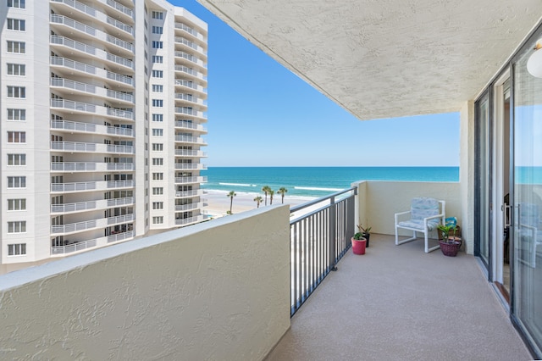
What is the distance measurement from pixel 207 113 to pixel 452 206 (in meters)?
29.1

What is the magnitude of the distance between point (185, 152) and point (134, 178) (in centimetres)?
777

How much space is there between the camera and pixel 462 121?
12.9ft

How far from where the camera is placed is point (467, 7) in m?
1.44

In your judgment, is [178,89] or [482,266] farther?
[178,89]

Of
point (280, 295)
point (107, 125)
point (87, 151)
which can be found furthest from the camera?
point (107, 125)

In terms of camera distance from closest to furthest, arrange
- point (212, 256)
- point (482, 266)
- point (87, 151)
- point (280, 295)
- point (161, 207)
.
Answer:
point (212, 256), point (280, 295), point (482, 266), point (87, 151), point (161, 207)

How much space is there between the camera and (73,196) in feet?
42.6

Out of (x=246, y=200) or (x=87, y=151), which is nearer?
(x=87, y=151)

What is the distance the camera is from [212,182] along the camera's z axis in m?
32.2

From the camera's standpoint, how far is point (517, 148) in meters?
1.87

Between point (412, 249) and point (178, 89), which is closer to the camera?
point (412, 249)

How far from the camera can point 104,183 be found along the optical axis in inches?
576

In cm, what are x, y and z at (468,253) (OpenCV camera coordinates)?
(277, 103, 362)

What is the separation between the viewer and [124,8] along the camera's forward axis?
57.7 ft

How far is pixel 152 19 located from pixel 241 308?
28374 millimetres

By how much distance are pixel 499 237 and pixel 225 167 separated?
38.7 m

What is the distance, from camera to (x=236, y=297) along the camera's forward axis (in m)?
1.34

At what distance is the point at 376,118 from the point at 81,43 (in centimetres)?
1719

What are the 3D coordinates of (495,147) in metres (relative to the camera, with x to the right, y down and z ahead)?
(2.29, -0.33, 2.63)

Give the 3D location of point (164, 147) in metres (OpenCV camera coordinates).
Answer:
(-9.08, -2.86, 22.08)

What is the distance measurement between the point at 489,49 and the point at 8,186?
1195cm

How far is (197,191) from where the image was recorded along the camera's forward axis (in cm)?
2433
